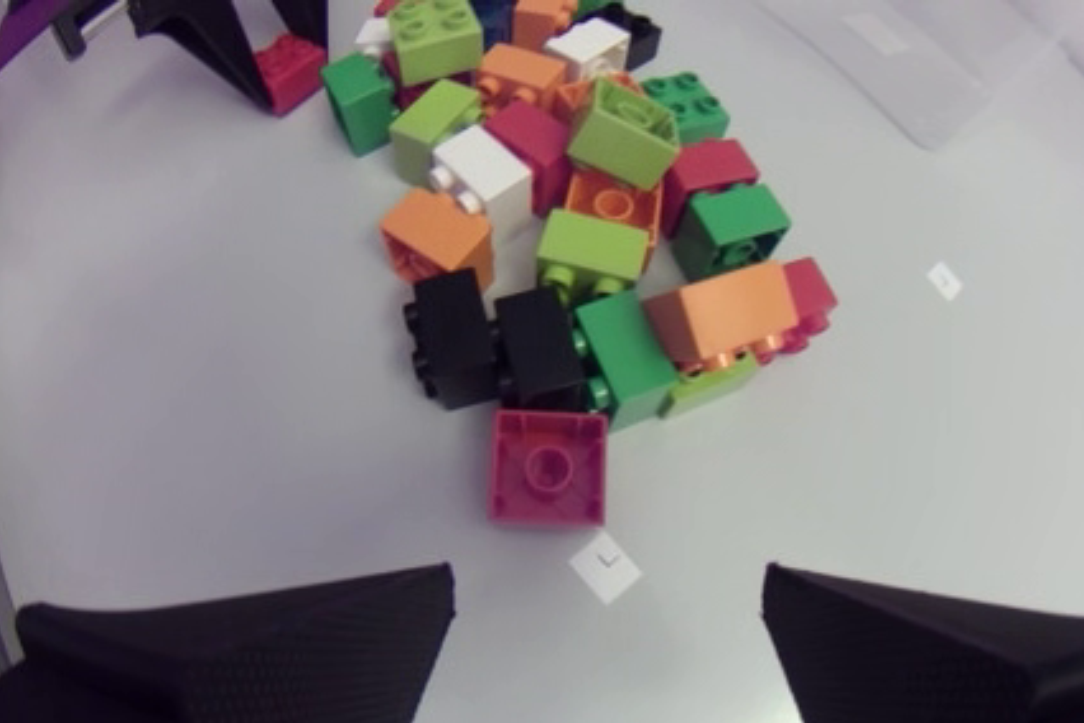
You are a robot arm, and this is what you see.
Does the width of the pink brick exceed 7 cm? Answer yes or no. No.
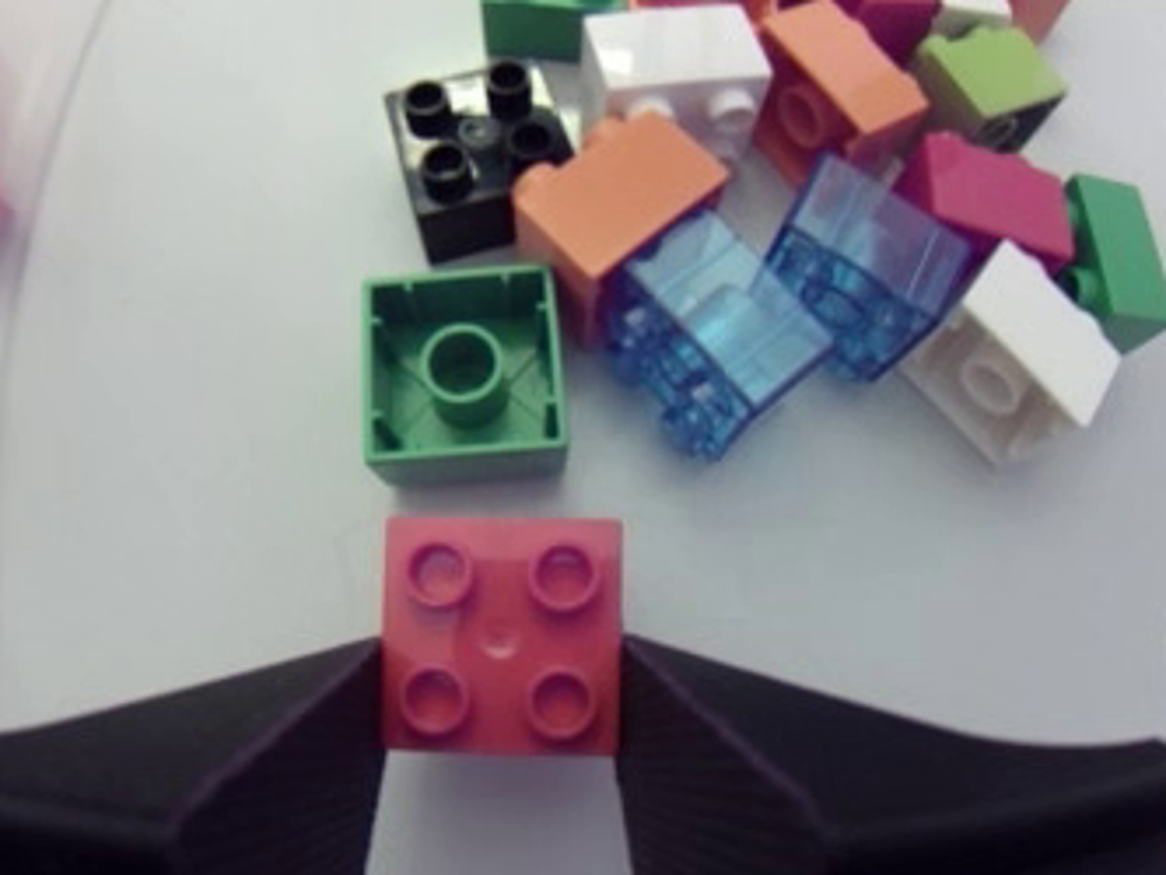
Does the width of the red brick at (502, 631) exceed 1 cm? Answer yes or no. Yes.
